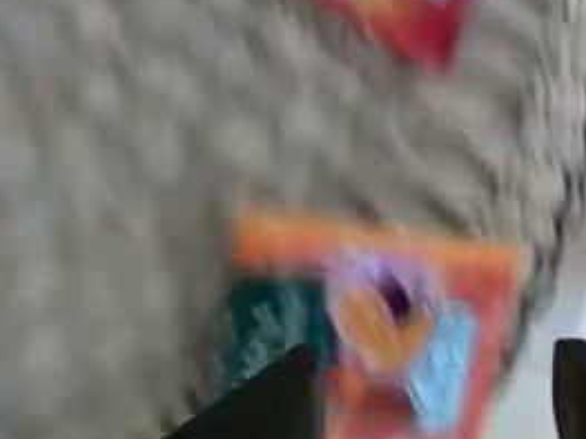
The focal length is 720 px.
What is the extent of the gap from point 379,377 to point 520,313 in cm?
5.2

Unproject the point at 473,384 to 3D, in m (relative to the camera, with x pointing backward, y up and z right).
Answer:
(-0.190, -0.045, 0.049)

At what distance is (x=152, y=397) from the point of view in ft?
0.524

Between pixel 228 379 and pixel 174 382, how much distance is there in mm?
12

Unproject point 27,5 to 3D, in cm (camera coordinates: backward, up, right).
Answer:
(-14.3, 4.0, -4.9)

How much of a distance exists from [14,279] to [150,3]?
0.200 feet

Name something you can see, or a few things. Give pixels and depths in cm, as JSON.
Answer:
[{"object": "orange-red sachet", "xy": [386, 346], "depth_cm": 17.7}]

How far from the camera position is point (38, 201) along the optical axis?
148mm

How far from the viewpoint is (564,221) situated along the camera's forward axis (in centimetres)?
20.5

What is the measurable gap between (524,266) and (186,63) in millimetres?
107

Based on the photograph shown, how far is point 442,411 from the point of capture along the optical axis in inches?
7.35

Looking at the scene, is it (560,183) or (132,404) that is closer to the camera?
(132,404)

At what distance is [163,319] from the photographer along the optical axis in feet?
0.523

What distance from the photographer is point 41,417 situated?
152 mm

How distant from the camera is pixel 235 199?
0.163 meters

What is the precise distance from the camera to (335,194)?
0.564 feet

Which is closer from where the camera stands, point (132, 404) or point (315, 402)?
point (315, 402)

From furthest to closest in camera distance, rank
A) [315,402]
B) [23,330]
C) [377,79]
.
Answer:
[377,79] → [23,330] → [315,402]
